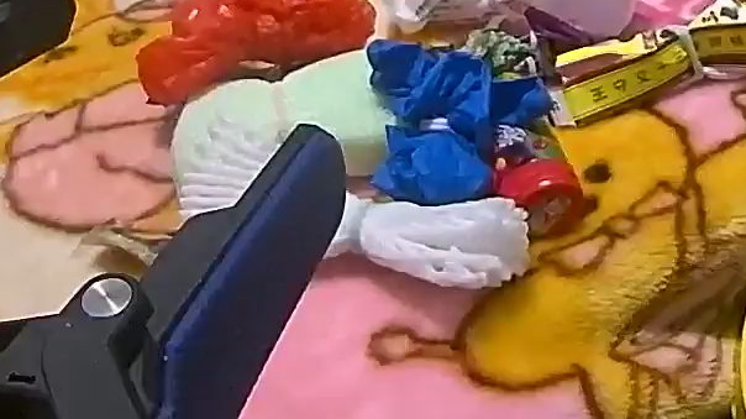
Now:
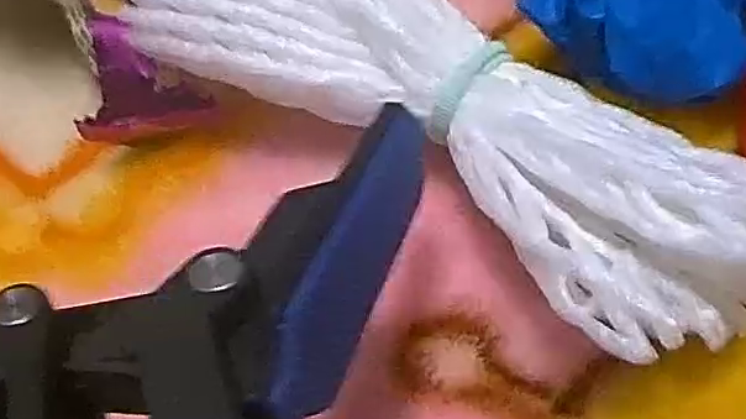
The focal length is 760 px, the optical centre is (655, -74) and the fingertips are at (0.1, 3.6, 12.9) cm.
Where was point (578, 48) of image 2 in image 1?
[406, 193]
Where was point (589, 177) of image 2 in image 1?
[426, 223]
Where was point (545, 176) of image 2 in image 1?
[408, 232]
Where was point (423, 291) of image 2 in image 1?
[371, 319]
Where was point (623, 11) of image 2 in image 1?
[421, 168]
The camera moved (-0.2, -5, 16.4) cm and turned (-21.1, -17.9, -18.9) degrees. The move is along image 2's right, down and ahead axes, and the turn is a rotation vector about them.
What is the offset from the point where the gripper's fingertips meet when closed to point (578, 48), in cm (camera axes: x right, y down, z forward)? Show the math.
Match in image 1: (406, 193)
Lens distortion: too large to triangulate
Estimated depth: about 15.8 cm
Right of the camera = (x - centre x) * depth / focal length = (578 - 655) * 15.8 / 760 = -1.6 cm
Down from the camera = (y - centre y) * depth / focal length = (48 - (-74)) * 15.8 / 760 = 2.5 cm
From the fingertips = (right, down, depth) - fingertips = (-1.6, 2.5, 15.8) - (0.1, 3.6, 12.9) = (-1.7, -1.1, 2.9) cm
Between the fingers? no
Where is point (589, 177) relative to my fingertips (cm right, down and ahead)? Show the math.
Match in image 1: (426, 223)
Lens distortion: too large to triangulate
Estimated depth: about 11.8 cm
Right of the camera: about -1.1 cm
Down from the camera: about 4.1 cm
From the fingertips = (right, down, depth) - fingertips = (-1.1, 4.1, 11.8) - (0.1, 3.6, 12.9) = (-1.2, 0.5, -1.1) cm
Between the fingers? yes
